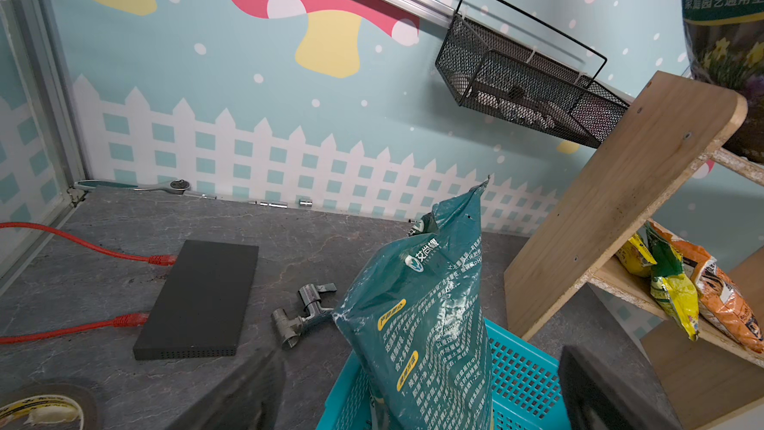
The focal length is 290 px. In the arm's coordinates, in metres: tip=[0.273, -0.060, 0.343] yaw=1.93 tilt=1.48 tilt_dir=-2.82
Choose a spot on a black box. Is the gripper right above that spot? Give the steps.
Black box: pixel (201, 300)
Going straight down, the gripper lands: below the image
Gap right in the image ≈ -0.195 m
Gap up in the image ≈ 0.204 m
Image right, in the arm's axes = (cos(yaw), sin(yaw)) = (cos(1.93), sin(1.93)) = (-0.352, 0.936)
Image up, in the arm's axes = (-sin(yaw), cos(yaw)) = (-0.936, -0.352)
Move = gap right · image right + gap up · image up = -0.195 · (-0.352, 0.936) + 0.204 · (-0.936, -0.352) = (-0.122, -0.254) m
New position = tip + move = (0.273, -0.060) + (-0.122, -0.254) = (0.151, -0.314) m
Length of the move = √((-0.122)² + (-0.254)²) = 0.282 m
Lined up (within 0.02 m)? 0.282 ≥ 0.02, so no
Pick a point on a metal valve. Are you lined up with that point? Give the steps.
Metal valve: pixel (304, 313)
Going straight down, the gripper lands: below the image
Gap right in the image ≈ -0.067 m
Gap up in the image ≈ 0.239 m
Image right, in the arm's axes = (cos(yaw), sin(yaw)) = (cos(1.93), sin(1.93)) = (-0.352, 0.936)
Image up, in the arm's axes = (-sin(yaw), cos(yaw)) = (-0.936, -0.352)
Move = gap right · image right + gap up · image up = -0.067 · (-0.352, 0.936) + 0.239 · (-0.936, -0.352) = (-0.200, -0.147) m
New position = tip + move = (0.273, -0.060) + (-0.200, -0.147) = (0.073, -0.207) m
Length of the move = √((-0.200)² + (-0.147)²) = 0.248 m
Lined up (within 0.02 m)? 0.248 ≥ 0.02, so no
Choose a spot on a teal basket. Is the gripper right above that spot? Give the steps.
Teal basket: pixel (527, 381)
Going straight down, the gripper lands: below the image
Gap right in the image ≈ 0.281 m
Gap up in the image ≈ 0.179 m
Image right, in the arm's axes = (cos(yaw), sin(yaw)) = (cos(1.93), sin(1.93)) = (-0.352, 0.936)
Image up, in the arm's axes = (-sin(yaw), cos(yaw)) = (-0.936, -0.352)
Move = gap right · image right + gap up · image up = 0.281 · (-0.352, 0.936) + 0.179 · (-0.936, -0.352) = (-0.266, 0.200) m
New position = tip + move = (0.273, -0.060) + (-0.266, 0.200) = (0.007, 0.140) m
Length of the move = √((-0.266)² + 0.200²) = 0.333 m
Lined up (within 0.02 m)? 0.333 ≥ 0.02, so no
